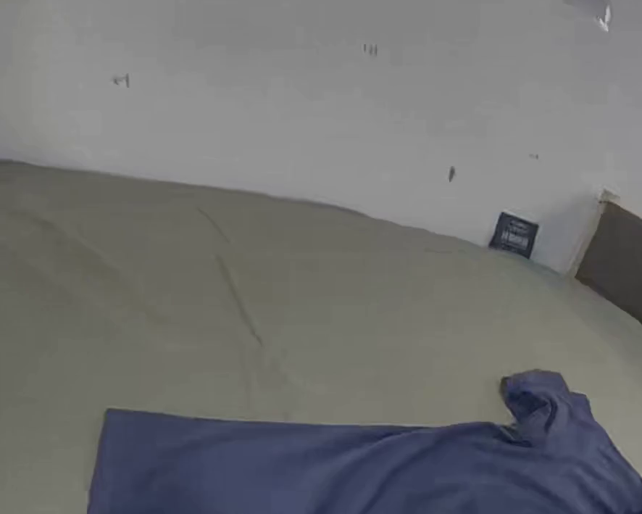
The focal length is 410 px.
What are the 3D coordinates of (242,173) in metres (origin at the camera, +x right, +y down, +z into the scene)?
(-0.213, -0.239, 1.140)

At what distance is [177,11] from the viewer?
943mm

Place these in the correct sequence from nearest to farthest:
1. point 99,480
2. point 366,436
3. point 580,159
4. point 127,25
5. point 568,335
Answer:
point 99,480, point 366,436, point 568,335, point 127,25, point 580,159

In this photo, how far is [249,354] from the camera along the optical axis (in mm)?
417

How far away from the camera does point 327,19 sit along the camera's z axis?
101.9 cm

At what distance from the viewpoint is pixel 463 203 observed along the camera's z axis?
128.3 centimetres

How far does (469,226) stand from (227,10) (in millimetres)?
952

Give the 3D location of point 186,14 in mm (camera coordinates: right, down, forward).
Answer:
(-315, -660, 951)

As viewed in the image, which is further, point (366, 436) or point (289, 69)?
point (289, 69)

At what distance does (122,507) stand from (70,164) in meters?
1.10

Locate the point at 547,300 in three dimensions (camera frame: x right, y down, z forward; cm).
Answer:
(57.1, 8.0, 94.7)

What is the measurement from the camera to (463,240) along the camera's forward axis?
49.57 inches

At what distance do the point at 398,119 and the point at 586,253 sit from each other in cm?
81.2

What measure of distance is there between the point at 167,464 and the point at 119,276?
0.988 ft

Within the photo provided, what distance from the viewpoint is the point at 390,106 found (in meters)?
1.14

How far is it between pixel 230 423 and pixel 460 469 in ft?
0.70

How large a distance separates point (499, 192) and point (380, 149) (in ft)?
1.41

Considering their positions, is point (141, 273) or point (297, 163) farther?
point (297, 163)

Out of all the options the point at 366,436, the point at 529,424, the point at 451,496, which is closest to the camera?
the point at 451,496

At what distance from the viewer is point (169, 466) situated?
0.26 metres

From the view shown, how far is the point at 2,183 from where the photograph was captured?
2.443ft

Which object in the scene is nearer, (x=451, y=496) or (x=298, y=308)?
(x=451, y=496)

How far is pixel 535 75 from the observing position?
45.20 inches
